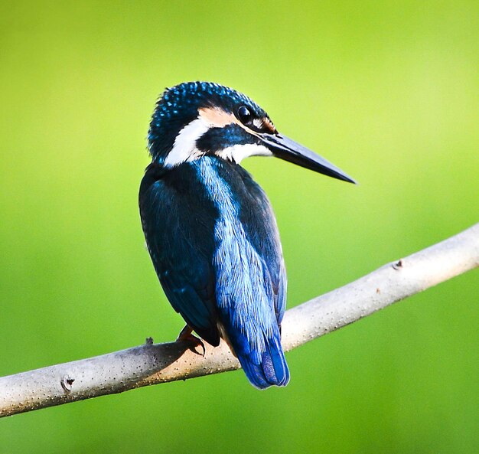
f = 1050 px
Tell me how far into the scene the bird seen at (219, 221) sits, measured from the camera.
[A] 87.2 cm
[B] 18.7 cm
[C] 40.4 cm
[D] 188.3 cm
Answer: [C]
